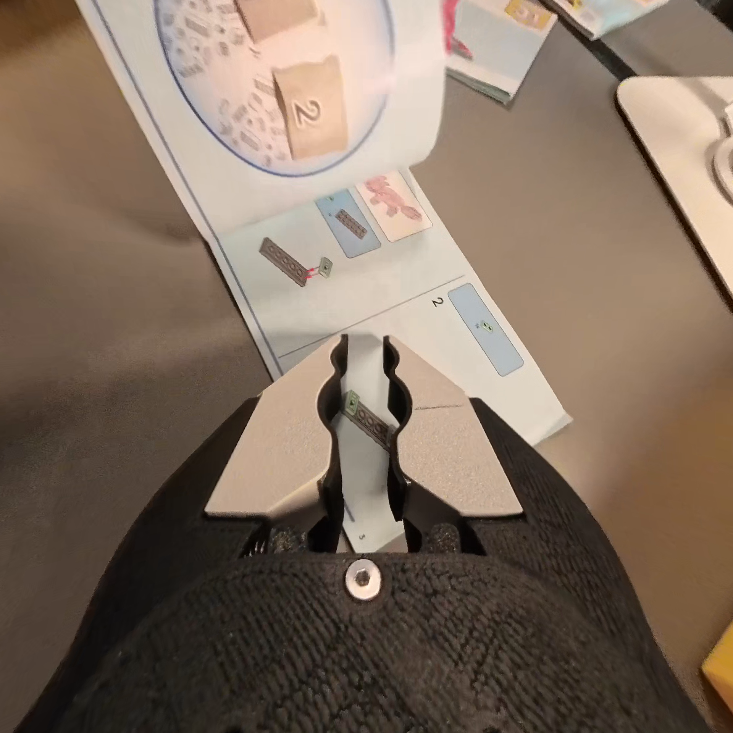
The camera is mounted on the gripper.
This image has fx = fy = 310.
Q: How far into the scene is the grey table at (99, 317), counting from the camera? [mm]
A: 143 mm
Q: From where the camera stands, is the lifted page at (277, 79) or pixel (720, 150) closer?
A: the lifted page at (277, 79)
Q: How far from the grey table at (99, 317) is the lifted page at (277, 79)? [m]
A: 0.13 m
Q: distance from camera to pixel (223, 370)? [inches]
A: 6 in
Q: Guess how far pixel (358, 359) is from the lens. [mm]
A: 154 mm
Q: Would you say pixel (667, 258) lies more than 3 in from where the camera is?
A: yes
